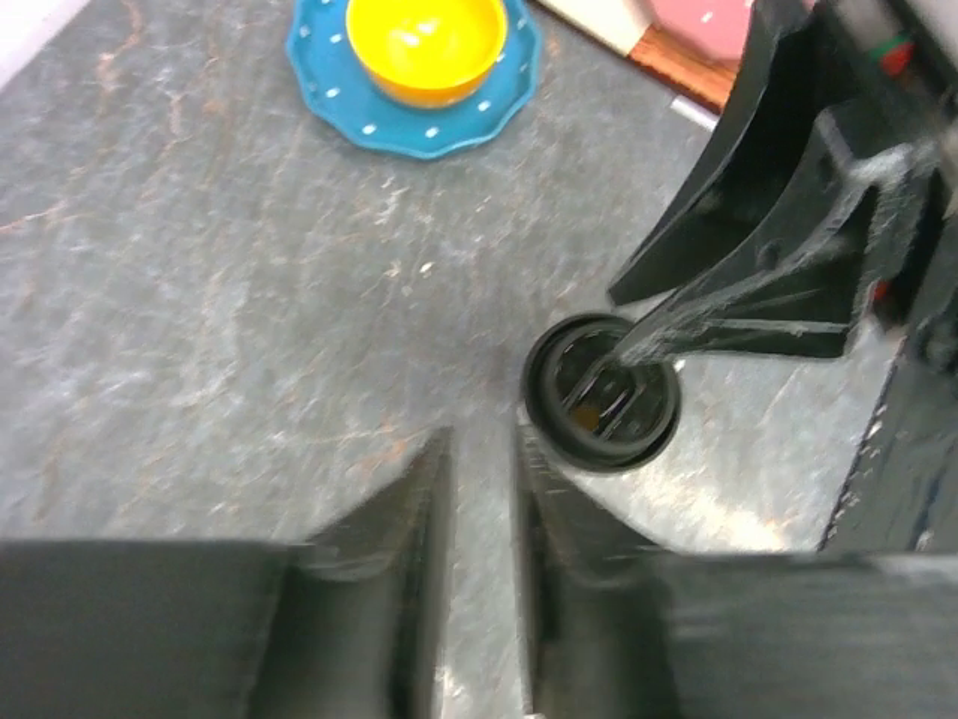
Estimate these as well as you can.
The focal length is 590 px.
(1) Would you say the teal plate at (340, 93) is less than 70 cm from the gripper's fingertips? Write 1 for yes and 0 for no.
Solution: 1
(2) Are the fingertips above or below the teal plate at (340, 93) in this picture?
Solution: below
